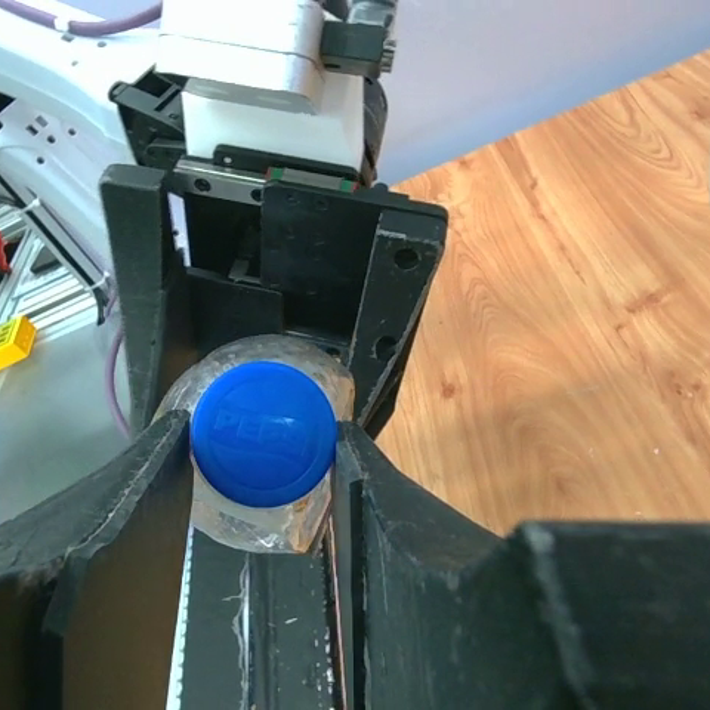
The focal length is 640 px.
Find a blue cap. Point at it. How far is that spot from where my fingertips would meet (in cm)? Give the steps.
Where the fingertips would meet: at (262, 428), depth: about 14.9 cm
Blue cap: at (261, 422), depth: about 13.3 cm
Ahead = object depth - fingertip depth = 13.3 - 14.9 = -1.6 cm
Right of the fingertips: about 0.0 cm
Down from the fingertips: about -0.3 cm
Total distance = sqrt(ahead^2 + right^2 + down^2) = sqrt((-1.6)^2 + 0.0^2 + (-0.3)^2) = 1.6 cm
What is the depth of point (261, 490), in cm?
13.1
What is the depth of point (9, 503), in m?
0.70
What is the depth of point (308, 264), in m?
0.23
